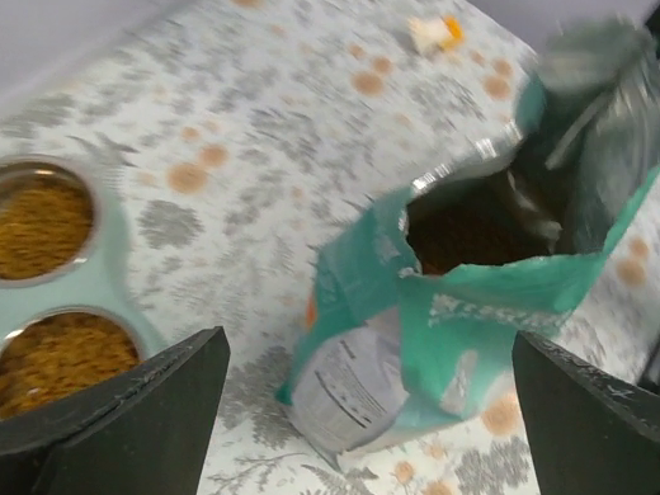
Q: What's the distance from my viewpoint to pixel (250, 373), in mm? A rough figure will do.
A: 522
Q: What's the distance from my viewpoint to pixel (216, 372), in mm? A rough figure will do.
A: 145
Q: What's the distance from my viewpoint to pixel (560, 13), in mm? A rough figure will do.
A: 771
Q: What's the distance from my viewpoint to pixel (373, 8), in mm? A rough figure will do.
A: 776
Q: What's the distance from my viewpoint to pixel (259, 220), in mm? A rough figure will do.
A: 599
Q: What's the distance from my viewpoint to pixel (344, 185), in mm? A rough figure will do.
A: 635
